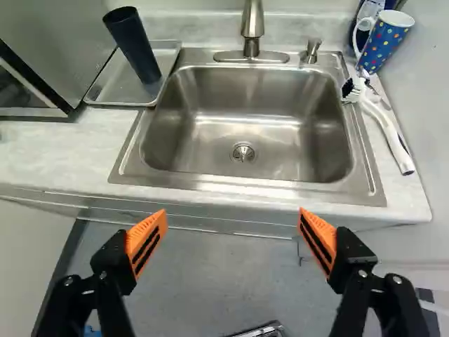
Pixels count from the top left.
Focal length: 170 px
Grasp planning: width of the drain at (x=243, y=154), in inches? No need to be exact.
4 inches.
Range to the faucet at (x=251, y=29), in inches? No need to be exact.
13 inches.
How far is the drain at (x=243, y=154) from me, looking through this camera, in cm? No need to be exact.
67 centimeters.
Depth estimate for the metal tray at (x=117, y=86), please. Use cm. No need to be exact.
54 centimeters.
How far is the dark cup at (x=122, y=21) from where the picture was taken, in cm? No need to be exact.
38 centimeters.
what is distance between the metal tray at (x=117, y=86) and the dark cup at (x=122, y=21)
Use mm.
210 millimeters.
